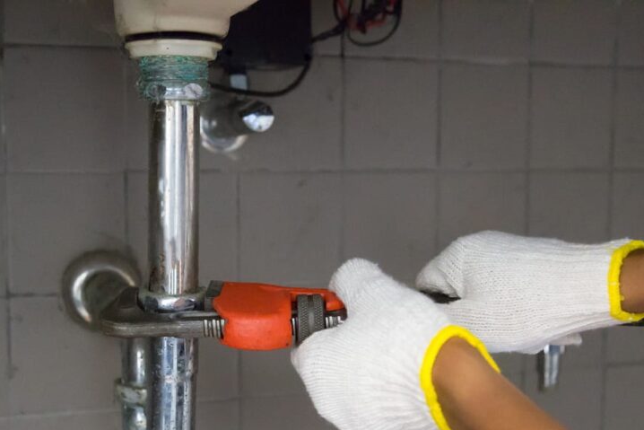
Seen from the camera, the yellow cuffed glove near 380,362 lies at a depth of 788 millimeters.
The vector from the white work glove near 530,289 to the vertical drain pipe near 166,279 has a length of 248 millimeters.
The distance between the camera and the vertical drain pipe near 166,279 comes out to 929 millimeters.
